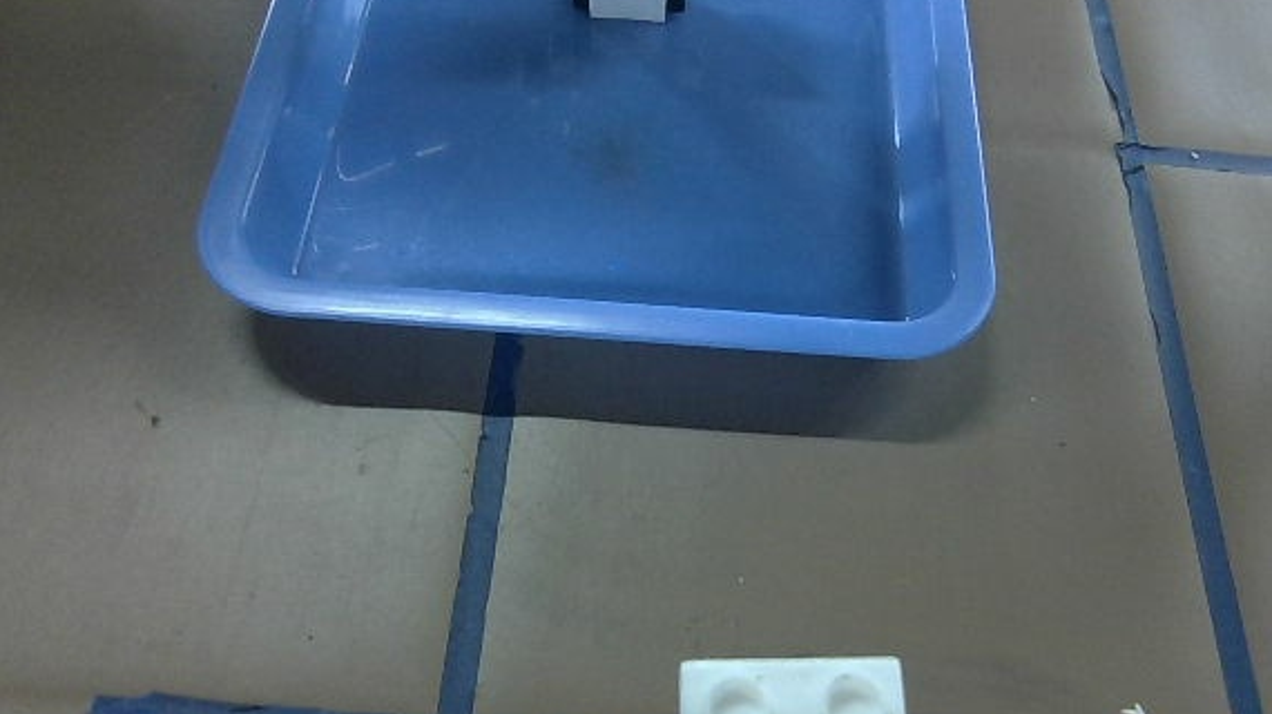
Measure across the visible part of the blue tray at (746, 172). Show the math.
True size ≈ 26.6 cm
Edges: (235, 117), (976, 117)
Size in pixels = 976 - 235 = 741 px
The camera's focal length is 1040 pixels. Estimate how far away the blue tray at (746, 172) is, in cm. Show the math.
Depth = focal length * true size / size in pixels = 1040 * 26.6 / 741 = 37.3 cm
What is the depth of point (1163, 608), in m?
0.330
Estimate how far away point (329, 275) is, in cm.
36.7
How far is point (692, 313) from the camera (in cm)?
33.4
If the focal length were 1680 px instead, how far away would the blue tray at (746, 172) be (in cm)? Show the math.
Depth = focal length * true size / size in pixels = 1680 * 26.6 / 741 = 60.3 cm
